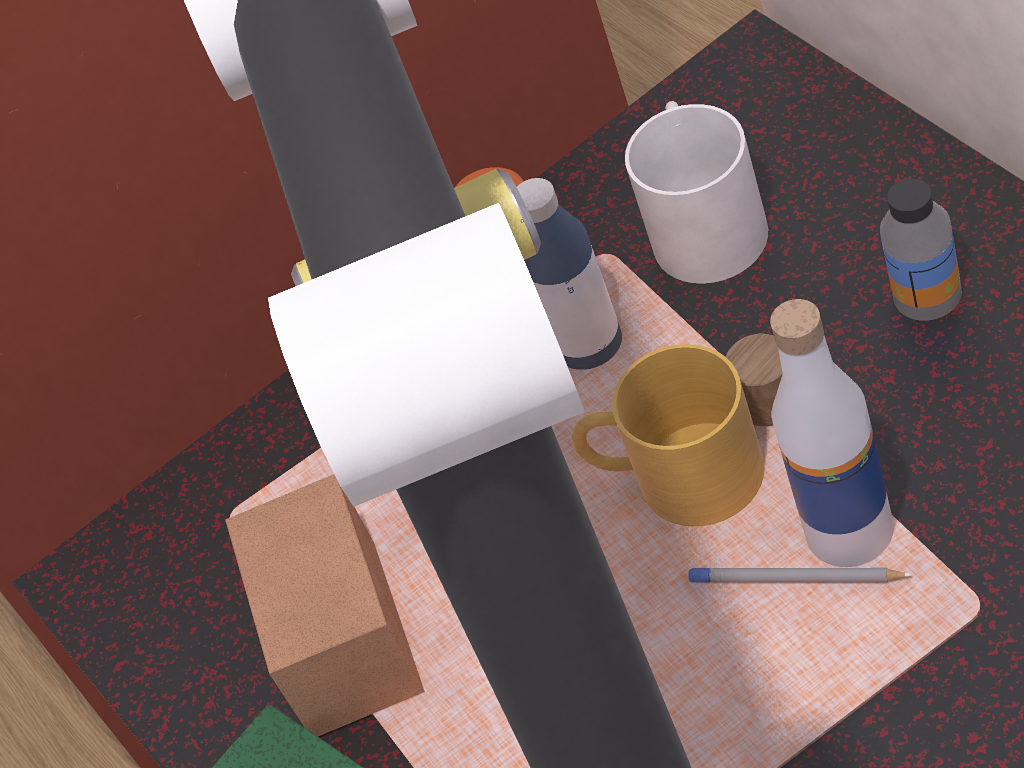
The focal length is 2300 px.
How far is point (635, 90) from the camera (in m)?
3.033
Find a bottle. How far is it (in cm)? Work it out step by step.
Pixel: (920, 252)
Endpoints: (884, 255), (953, 243)
Size in the image = sqrt((953 - 884)^2 + (255 - 243)^2) = 70 px
True size: about 4.8 cm
Distance = focal length * true size / size in the image = 2300 * 4.8 / 70 = 157.7 cm
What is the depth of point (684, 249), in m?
1.707
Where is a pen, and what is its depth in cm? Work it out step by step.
Pixel: (794, 575)
Endpoints: (688, 575), (910, 575)
Size in the image = 910 - 688 = 222 px
True size: about 14.9 cm
Distance = focal length * true size / size in the image = 2300 * 14.9 / 222 = 154.4 cm
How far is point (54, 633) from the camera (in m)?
1.691
